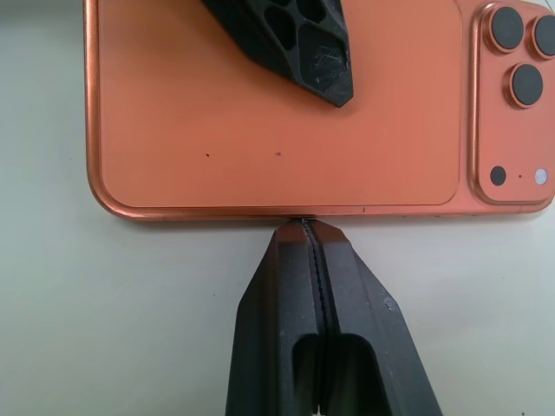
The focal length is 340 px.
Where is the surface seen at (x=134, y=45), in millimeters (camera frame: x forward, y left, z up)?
(81, 33, 39)

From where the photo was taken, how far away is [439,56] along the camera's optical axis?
0.109 m

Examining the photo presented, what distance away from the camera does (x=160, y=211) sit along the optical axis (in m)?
0.085

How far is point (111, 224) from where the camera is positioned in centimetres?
9.0

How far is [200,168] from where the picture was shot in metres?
0.087

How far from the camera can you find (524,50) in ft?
0.381

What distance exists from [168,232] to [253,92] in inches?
1.75

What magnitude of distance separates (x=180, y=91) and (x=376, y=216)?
71 mm

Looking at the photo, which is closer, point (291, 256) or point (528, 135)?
point (291, 256)

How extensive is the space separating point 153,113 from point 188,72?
0.014 m

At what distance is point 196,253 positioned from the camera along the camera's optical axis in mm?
95

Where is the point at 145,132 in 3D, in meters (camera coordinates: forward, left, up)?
(0.083, 0.031, 0.019)

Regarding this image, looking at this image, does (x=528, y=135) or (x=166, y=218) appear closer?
(x=166, y=218)

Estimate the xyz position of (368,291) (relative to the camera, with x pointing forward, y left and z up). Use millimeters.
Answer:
(65, -18, -16)

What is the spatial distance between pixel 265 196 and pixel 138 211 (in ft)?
0.105

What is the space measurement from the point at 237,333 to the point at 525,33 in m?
0.136

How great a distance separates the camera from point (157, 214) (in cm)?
8.5

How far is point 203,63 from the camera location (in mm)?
86

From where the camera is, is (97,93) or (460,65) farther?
(460,65)

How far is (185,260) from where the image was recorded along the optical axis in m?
0.094

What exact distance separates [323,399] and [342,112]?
0.237 ft
